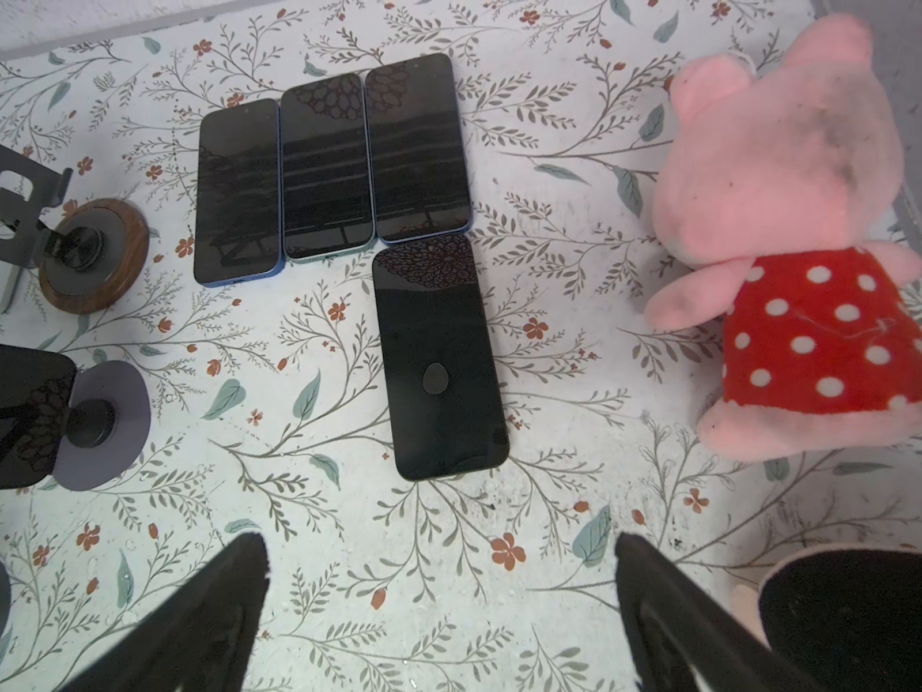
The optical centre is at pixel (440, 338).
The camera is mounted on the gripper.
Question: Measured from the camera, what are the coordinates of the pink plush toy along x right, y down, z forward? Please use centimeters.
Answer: (15.4, -6.7, 17.5)

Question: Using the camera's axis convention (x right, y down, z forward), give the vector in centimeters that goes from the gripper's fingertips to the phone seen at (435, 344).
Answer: (-0.3, -4.4, 16.0)

